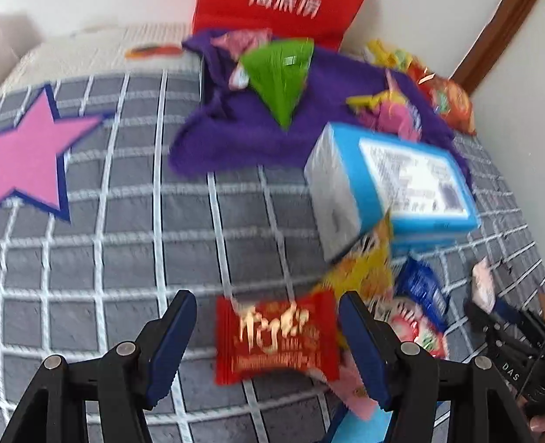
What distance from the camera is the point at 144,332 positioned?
79 mm

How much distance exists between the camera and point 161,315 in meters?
0.146

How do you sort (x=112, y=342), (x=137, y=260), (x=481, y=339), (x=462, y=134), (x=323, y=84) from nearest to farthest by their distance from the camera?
1. (x=112, y=342)
2. (x=137, y=260)
3. (x=481, y=339)
4. (x=323, y=84)
5. (x=462, y=134)

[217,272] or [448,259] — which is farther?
[448,259]

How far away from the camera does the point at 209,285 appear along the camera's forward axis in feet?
0.542

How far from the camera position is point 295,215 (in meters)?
0.211

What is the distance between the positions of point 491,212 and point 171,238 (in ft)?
1.438

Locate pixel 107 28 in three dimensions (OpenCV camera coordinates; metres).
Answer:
(-0.270, -0.322, 0.295)

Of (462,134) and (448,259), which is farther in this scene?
(462,134)

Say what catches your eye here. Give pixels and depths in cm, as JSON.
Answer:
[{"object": "red packet", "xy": [276, 340], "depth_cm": 13.8}]

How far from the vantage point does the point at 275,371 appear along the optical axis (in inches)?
5.76

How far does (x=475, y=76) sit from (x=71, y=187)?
2.916 feet

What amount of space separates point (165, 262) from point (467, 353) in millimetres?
279

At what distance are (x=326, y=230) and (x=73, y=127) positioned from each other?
0.807 ft

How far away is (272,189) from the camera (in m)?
0.217

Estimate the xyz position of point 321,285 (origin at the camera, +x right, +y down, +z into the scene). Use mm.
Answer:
(31, 40, 164)

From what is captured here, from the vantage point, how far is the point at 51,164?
0.551 ft

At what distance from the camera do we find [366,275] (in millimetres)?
144
